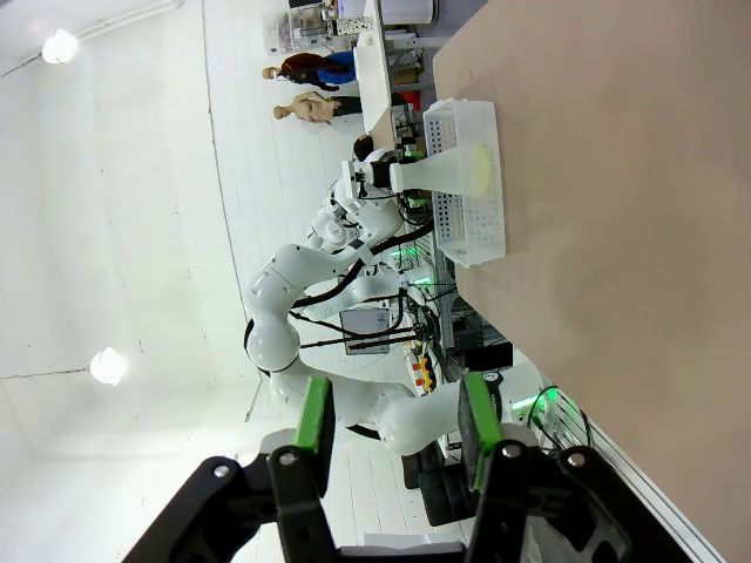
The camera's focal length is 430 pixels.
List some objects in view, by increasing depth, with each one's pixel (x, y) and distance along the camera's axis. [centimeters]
- white plastic basket: [469, 230], 69.0 cm
- hanging light bulb: [61, 46], 330.5 cm

